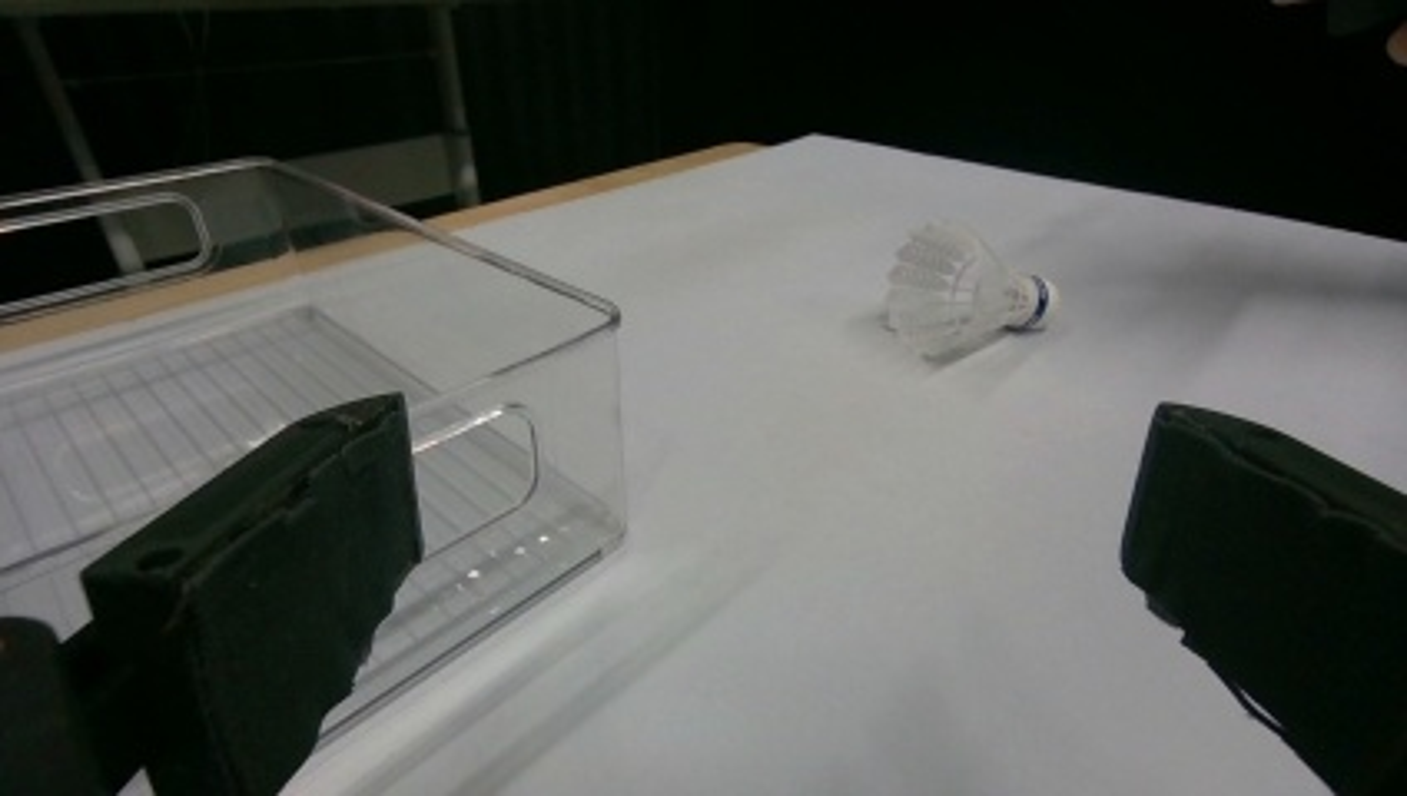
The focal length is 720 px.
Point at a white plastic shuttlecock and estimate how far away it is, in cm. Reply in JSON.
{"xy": [960, 296], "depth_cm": 31.9}
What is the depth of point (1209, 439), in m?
0.07
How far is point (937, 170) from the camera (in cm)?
61.8
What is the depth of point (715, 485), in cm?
25.5
